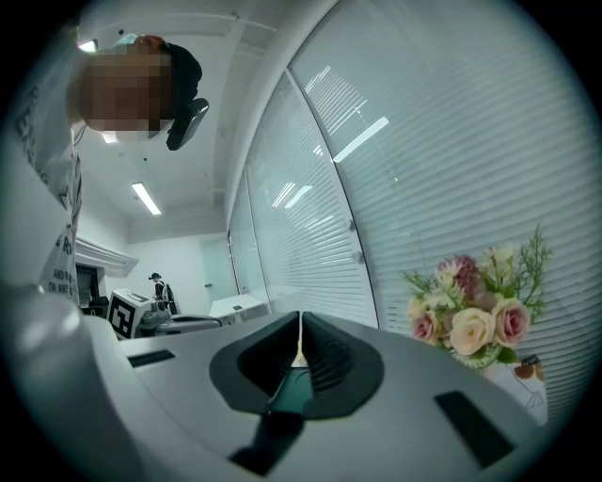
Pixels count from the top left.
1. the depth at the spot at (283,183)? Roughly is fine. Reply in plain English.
817 mm from the camera.
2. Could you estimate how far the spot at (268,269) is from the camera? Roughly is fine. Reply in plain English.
1215 mm, roughly.
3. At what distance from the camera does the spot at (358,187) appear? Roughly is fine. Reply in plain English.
425 mm from the camera.
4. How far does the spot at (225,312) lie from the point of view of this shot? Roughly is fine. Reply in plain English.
1341 mm or so.
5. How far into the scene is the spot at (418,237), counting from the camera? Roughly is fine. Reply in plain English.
Its depth is about 300 mm.
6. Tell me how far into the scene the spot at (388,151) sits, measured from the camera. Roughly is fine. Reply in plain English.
323 mm from the camera.
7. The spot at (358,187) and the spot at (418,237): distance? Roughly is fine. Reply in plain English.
That's roughly 234 mm.
